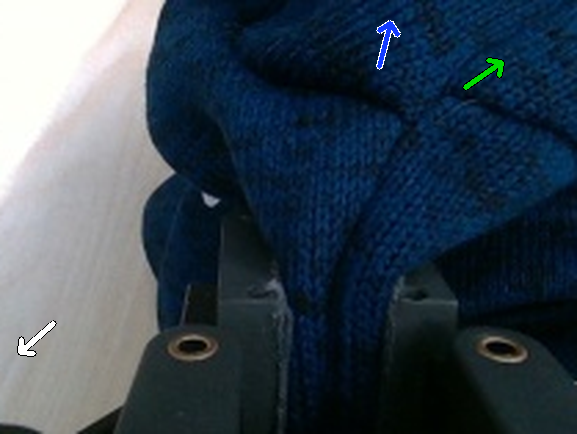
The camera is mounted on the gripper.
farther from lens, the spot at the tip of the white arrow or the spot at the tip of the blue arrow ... spot at the tip of the white arrow
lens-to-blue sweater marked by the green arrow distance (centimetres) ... 8.0
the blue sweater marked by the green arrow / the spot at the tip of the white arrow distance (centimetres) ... 19.3
